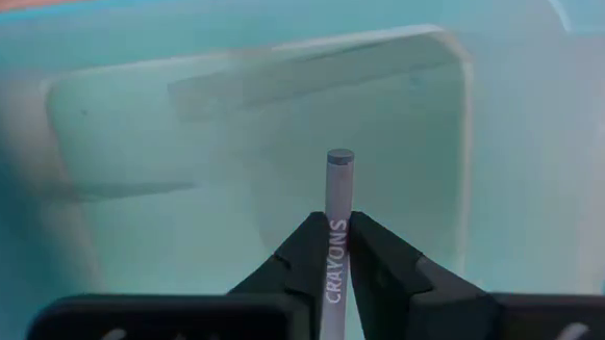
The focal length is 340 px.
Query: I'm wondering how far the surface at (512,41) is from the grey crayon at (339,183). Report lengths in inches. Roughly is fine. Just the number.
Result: 3
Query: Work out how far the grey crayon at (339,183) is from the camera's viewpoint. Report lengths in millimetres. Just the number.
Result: 98
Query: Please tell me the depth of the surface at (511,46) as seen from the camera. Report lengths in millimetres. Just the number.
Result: 111
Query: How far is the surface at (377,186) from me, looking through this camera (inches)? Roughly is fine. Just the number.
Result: 5
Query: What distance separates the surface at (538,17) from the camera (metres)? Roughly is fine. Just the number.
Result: 0.11
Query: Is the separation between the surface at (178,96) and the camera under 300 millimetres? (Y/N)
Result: Y.
